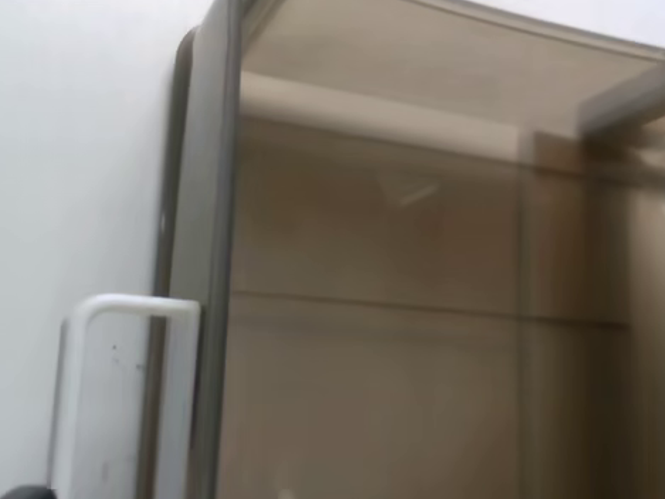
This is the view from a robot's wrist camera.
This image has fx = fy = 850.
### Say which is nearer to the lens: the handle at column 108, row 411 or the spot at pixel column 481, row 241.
The handle at column 108, row 411 is closer.

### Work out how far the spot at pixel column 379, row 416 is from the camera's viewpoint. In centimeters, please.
The spot at pixel column 379, row 416 sits about 33.6 cm away.

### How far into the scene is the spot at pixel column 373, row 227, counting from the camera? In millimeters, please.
Around 347 mm.

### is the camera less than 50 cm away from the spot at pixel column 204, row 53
Yes.

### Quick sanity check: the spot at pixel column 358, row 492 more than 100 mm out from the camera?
Yes.

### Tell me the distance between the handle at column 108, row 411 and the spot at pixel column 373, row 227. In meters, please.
Close to 0.125 m.

